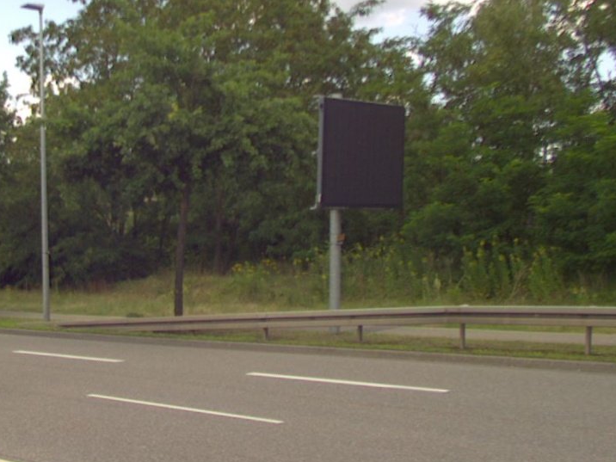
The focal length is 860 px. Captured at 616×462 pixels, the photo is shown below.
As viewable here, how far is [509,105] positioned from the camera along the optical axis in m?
25.7

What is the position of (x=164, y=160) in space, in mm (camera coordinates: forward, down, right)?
(19569, -1591, -3252)

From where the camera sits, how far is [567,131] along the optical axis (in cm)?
2425

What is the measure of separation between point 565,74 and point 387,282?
8229 millimetres

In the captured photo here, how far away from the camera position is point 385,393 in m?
11.3

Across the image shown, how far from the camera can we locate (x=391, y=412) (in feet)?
32.4

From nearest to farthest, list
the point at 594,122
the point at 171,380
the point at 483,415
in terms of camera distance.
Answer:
1. the point at 483,415
2. the point at 171,380
3. the point at 594,122

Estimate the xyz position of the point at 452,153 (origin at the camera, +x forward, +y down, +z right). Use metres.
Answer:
(26.02, -2.09, 3.85)

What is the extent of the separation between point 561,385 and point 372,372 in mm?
2698

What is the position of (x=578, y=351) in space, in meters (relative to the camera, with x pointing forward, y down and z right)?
(15.21, 1.90, 4.16)

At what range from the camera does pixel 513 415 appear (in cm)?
977

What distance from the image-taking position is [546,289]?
24.1 meters

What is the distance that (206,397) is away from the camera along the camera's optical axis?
10624mm

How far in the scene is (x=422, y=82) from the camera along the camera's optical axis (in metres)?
26.4

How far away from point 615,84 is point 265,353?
52.2ft

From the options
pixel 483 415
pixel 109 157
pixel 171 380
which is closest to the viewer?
pixel 483 415

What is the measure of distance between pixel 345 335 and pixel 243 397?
25.5ft

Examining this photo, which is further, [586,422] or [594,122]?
[594,122]

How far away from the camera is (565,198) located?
78.4 ft

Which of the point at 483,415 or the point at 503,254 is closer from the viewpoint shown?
the point at 483,415

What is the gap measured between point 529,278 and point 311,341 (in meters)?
9.59

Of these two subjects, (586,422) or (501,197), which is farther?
(501,197)

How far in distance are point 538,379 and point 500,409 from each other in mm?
2925
